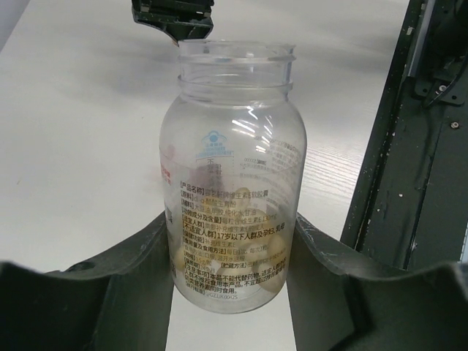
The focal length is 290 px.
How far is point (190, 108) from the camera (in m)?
0.092
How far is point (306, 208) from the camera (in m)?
0.413
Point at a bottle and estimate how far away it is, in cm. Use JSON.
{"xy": [232, 140], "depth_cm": 8.7}
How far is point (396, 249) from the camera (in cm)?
38.1
